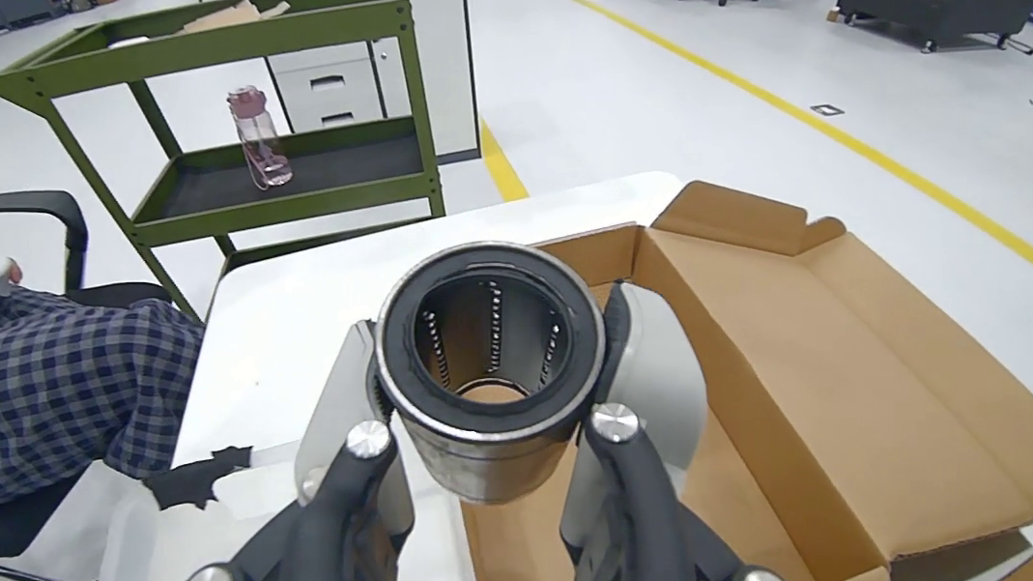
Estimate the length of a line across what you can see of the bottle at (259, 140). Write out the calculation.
Actual size ≈ 21.5 cm
Opposite edges: (241, 88), (275, 185)
Size in the image = √((275 - 241)² + (185 - 88)²) = 103 px
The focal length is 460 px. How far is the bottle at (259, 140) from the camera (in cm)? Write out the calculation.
Depth = focal length · actual size / size in the image = 460 · 21.5 / 103 = 96.0 cm
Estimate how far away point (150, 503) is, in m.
0.27
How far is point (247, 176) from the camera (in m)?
1.13
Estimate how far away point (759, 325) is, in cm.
35.6
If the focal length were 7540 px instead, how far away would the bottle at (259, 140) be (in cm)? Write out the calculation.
Depth = focal length · actual size / size in the image = 7540 · 21.5 / 103 = 1573.9 cm
